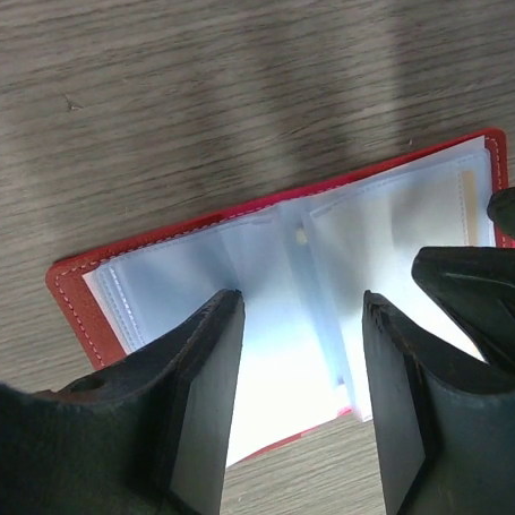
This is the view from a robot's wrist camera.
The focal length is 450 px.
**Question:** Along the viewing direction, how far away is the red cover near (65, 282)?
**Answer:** About 14.0cm from the camera.

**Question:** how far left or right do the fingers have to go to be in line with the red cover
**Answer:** Close to 7.5cm left.

